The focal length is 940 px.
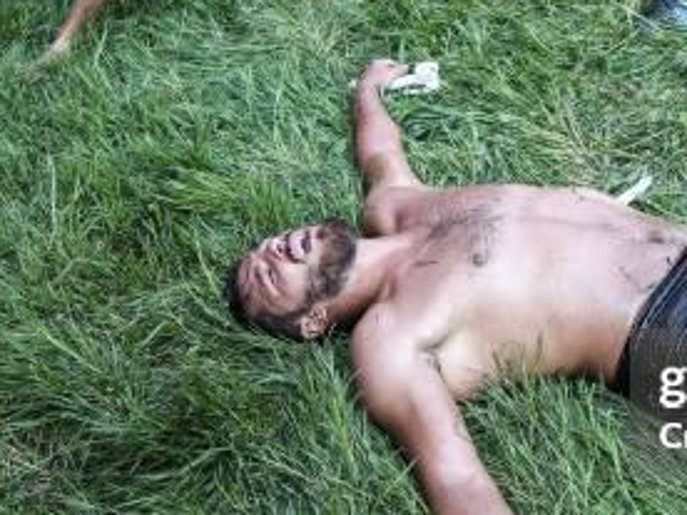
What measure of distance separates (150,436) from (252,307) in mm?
377

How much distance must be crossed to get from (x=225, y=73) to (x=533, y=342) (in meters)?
1.65

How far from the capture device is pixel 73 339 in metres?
2.44

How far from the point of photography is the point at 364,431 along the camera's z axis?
2.04m

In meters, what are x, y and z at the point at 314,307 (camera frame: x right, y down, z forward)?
(-0.06, 0.12, 2.25)

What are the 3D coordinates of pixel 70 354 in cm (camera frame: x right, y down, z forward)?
(-63, 23, 237)

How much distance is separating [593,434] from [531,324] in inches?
10.7

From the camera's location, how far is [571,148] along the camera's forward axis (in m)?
2.71

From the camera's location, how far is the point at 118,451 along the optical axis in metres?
2.19

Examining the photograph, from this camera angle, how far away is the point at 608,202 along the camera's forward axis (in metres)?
2.24

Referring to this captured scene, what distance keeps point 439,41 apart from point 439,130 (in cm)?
45

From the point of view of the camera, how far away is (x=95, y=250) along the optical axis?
268 cm

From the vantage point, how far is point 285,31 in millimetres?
3338

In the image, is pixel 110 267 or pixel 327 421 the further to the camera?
pixel 110 267

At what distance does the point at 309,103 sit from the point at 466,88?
0.51m

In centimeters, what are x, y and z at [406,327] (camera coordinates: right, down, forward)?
(14, 15, 204)

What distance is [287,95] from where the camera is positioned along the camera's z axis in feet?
10.2

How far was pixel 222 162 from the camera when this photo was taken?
2859 mm

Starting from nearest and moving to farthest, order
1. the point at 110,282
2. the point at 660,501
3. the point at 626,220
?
the point at 660,501, the point at 626,220, the point at 110,282

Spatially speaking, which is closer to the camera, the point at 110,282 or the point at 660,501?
the point at 660,501

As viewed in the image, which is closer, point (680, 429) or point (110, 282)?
point (680, 429)

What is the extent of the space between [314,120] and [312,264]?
880mm

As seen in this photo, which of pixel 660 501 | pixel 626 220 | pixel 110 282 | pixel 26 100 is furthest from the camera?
pixel 26 100
